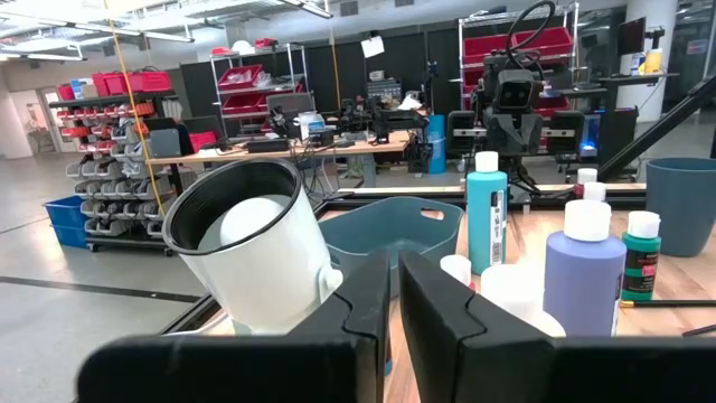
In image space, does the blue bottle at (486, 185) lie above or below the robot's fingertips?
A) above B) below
A
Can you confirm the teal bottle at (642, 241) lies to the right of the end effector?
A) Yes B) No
A
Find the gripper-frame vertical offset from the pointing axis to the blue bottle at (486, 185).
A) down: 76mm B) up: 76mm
A
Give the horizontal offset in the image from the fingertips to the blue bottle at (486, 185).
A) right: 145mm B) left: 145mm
A
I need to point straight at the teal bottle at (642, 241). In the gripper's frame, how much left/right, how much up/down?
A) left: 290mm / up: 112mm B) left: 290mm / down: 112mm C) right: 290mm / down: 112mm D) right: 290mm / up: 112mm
C
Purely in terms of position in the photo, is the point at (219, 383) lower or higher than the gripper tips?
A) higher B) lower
B
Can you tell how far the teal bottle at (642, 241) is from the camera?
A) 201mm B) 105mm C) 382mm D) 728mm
C
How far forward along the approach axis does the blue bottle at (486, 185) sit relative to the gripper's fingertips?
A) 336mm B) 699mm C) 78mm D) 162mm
A
